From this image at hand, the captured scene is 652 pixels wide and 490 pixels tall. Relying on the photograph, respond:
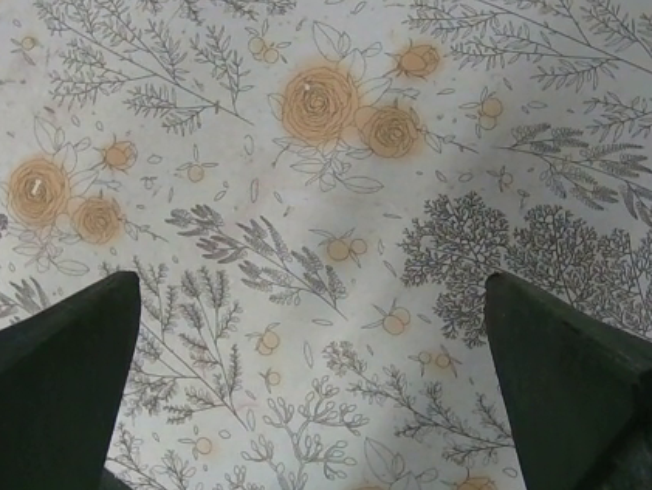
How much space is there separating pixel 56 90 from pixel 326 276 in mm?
191

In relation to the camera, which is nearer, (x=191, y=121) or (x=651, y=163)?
(x=651, y=163)

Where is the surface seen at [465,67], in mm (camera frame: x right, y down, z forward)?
(71, -91, 307)

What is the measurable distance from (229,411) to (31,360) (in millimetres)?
248

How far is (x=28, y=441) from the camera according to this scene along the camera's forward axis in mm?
94

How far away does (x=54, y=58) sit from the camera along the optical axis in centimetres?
34.5

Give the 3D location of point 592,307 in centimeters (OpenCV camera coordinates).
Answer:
(13.0, 3.0, 30.0)

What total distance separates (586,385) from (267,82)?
26.3cm

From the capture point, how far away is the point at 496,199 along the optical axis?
30.6 centimetres

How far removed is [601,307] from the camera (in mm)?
299

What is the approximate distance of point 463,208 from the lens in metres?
0.31

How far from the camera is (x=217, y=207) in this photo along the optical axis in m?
0.33

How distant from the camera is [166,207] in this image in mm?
335

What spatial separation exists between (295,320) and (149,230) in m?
0.10

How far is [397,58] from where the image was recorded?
312 mm

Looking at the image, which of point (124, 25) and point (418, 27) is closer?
point (418, 27)

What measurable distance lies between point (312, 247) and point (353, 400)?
0.08 m

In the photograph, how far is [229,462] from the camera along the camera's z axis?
1.088 feet

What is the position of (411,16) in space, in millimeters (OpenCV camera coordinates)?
(44, -119, 311)

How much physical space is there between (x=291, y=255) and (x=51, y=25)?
0.20 meters

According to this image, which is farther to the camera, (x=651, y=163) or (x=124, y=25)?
(x=124, y=25)
